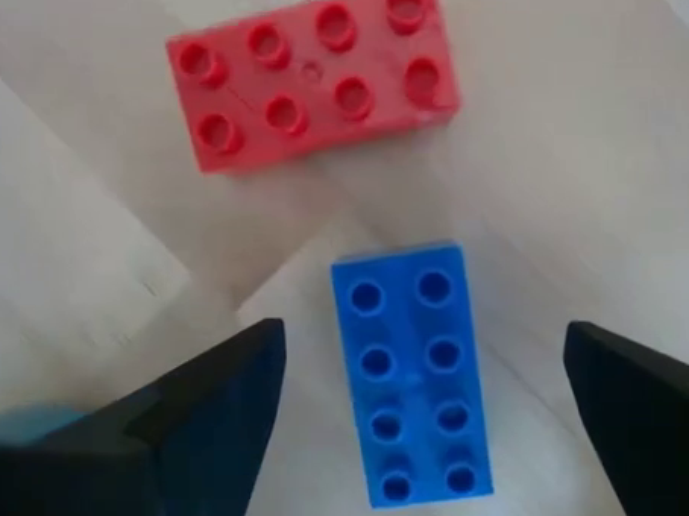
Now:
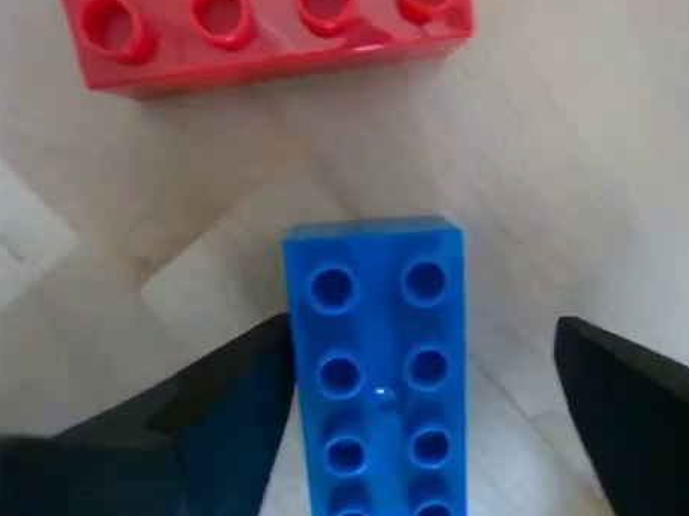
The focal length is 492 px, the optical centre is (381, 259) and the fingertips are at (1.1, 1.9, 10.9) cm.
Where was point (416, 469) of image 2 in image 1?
[443, 438]
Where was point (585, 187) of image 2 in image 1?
[577, 213]
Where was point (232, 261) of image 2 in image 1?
[303, 284]
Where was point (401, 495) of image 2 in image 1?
[434, 460]
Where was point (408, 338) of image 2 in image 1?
[426, 332]
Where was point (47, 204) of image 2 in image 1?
[171, 252]
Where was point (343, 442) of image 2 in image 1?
[383, 416]
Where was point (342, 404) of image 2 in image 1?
[380, 385]
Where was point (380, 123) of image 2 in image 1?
[404, 176]
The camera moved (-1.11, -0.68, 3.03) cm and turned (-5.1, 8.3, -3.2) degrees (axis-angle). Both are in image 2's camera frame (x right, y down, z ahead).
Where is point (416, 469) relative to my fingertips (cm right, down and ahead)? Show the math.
Match in image 1: (443, 438)
Lens distortion: small
Corrected for the turn = (443, 438) rotated by (5.1, -8.3, 3.2) degrees = (362, 390)
Disparity in y = 390 − 469 = -79 px
Pixels from centre = 390 − 259 = 131 px
Depth = (focal length × move down − pixels from centre × move ahead) ÷ disparity = (492 × (-0.68) − 131 × 3.03) ÷ (-79) = (-334.56 − 396.93) ÷ (-79) = -731.49 ÷ (-79) = 9.3 cm
Right of the camera = (x − centre x) × depth ÷ focal length = (416 − 381) × 9.3 ÷ 492 = 0.7 cm
Down from the camera = (y − centre y) × depth ÷ focal length = (469 − 259) × 9.3 ÷ 492 = 4.0 cm
Offset = (right, down, depth) − fingertips = (0.7, 4.0, 9.3) − (1.1, 1.9, 10.9) = (-0.4, 2.1, -1.6) cm
Between the fingers? maybe
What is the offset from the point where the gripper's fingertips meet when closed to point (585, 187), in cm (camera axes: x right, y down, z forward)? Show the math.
Match in image 1: (577, 213)
Lens distortion: small
Corrected for the turn = (577, 213) rotated by (5.1, -8.3, 3.2) degrees = (503, 180)
Disparity in x = 503 − 585 = -82 px
Pixels from centre = 503 − 381 = 122 px
Depth = (focal length × move right − pixels from centre × move ahead) ÷ disparity = (492 × (-1.11) − 122 × 3.03) ÷ (-82) = (-546.12 − 369.66) ÷ (-82) = -915.78 ÷ (-82) = 11.2 cm
Right of the camera = (x − centre x) × depth ÷ focal length = (585 − 381) × 11.2 ÷ 492 = 4.6 cm
Down from the camera = (y − centre y) × depth ÷ focal length = (187 − 259) × 11.2 ÷ 492 = -1.6 cm
Offset = (right, down, depth) − fingertips = (4.6, -1.6, 11.2) − (1.1, 1.9, 10.9) = (3.5, -3.5, 0.3) cm
Between the fingers? no
